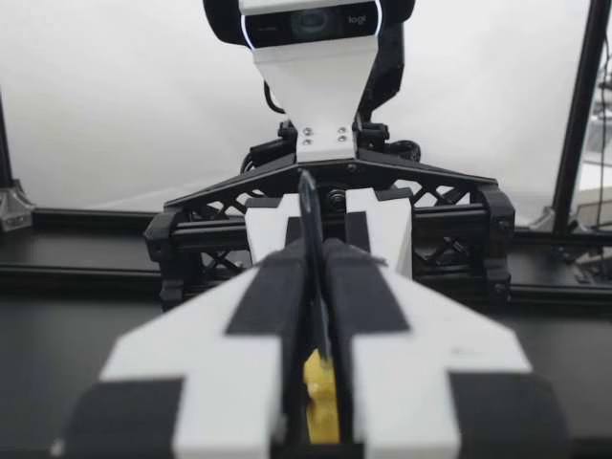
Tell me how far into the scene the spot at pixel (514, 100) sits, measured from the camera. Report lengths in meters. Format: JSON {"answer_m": 0.782}
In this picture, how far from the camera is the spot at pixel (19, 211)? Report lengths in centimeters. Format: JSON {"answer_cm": 77.9}
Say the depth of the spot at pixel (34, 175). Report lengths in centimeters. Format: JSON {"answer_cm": 81.2}
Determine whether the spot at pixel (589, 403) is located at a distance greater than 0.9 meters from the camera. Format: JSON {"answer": false}
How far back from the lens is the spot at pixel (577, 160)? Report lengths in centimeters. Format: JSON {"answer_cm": 76.9}
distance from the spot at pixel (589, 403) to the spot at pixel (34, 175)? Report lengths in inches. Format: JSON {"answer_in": 28.0}
